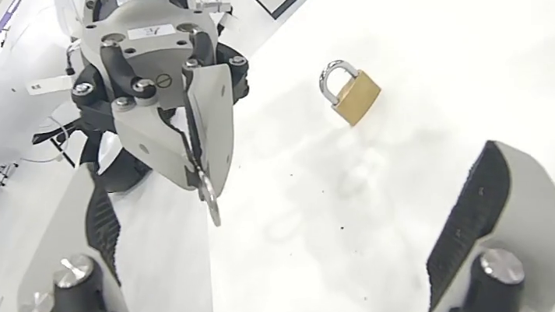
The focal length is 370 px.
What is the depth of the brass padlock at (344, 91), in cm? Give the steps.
Actual span ≈ 4.3 cm
Edges: (331, 106), (363, 71)
Span in pixels = sqrt((363 - 331)^2 + (106 - 71)^2) = 47 px
Distance = focal length * actual span / span in pixels = 370 * 4.3 / 47 = 33.9 cm
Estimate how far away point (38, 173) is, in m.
4.218
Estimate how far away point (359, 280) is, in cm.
27.4
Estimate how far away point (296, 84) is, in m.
0.465
